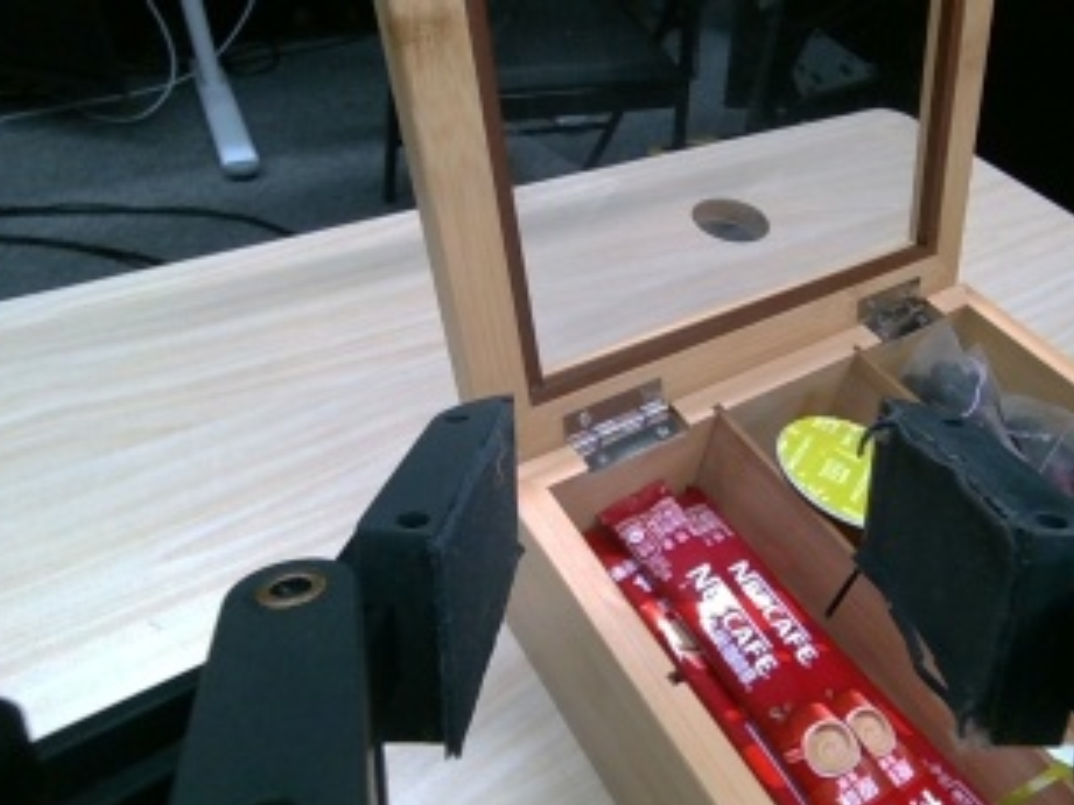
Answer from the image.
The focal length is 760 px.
Along the viewing direction, how far away is the lid at (676, 264)? Round it.
10in.

